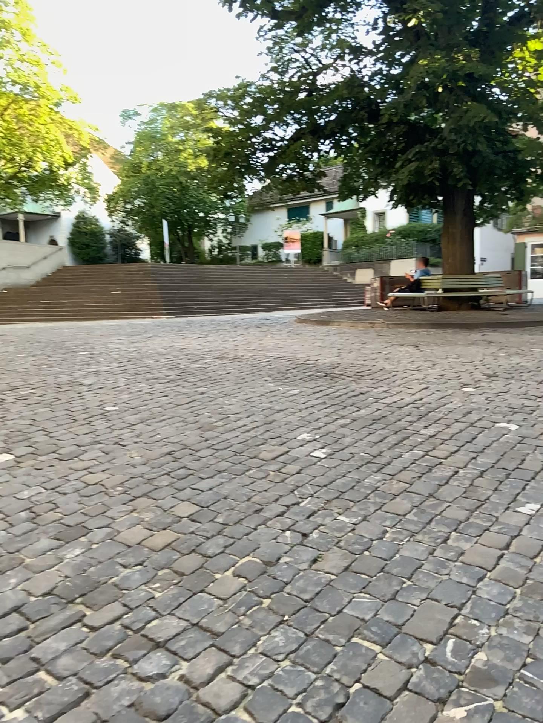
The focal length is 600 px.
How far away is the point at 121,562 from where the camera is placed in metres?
2.59

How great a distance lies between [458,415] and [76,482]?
113 inches

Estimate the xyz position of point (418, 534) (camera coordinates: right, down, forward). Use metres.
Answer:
(0.68, 0.83, 2.76)

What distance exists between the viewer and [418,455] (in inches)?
151

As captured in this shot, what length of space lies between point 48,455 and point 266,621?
2.36m

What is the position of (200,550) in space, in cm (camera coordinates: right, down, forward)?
(-31, 87, 267)

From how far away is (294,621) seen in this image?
7.02 ft

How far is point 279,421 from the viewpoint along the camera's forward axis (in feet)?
15.3

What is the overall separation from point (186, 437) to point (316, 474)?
1153 mm

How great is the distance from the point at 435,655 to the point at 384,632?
184mm

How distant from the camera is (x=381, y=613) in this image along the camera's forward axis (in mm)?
2172

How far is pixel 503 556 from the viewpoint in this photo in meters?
2.53

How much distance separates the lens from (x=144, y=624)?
7.09 feet

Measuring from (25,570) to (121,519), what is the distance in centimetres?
55

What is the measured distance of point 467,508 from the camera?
302 cm

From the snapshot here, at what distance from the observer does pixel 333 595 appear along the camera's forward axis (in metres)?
2.29

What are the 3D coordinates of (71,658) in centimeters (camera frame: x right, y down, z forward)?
(-66, 101, 200)

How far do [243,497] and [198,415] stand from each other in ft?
5.65
